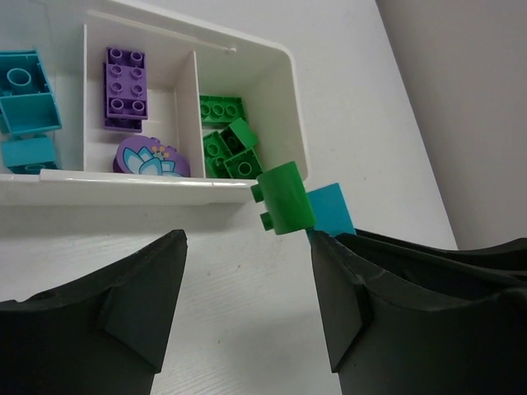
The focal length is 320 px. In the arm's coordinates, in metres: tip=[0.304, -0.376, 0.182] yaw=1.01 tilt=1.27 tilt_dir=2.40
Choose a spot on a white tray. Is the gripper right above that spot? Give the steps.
White tray: pixel (272, 61)
Going straight down, the gripper lands at: (162, 273)
Error right in the image: about 0.065 m
Error up in the image: about 0.199 m
Image right, in the arm's axes = (cos(yaw), sin(yaw)) = (cos(1.01), sin(1.01)) = (0.532, 0.847)
Image up, in the arm's axes = (-sin(yaw), cos(yaw)) = (-0.847, 0.532)
Move = error right * image right + error up * image up = 0.065 * (0.532, 0.847) + 0.199 * (-0.847, 0.532) = (-0.134, 0.161) m
New position = tip + move = (0.304, -0.376) + (-0.134, 0.161) = (0.170, -0.215) m
Distance to move = sqrt((-0.134)^2 + 0.161^2) = 0.209 m
Lined up (within 0.02 m)? 0.209 >= 0.02, so no
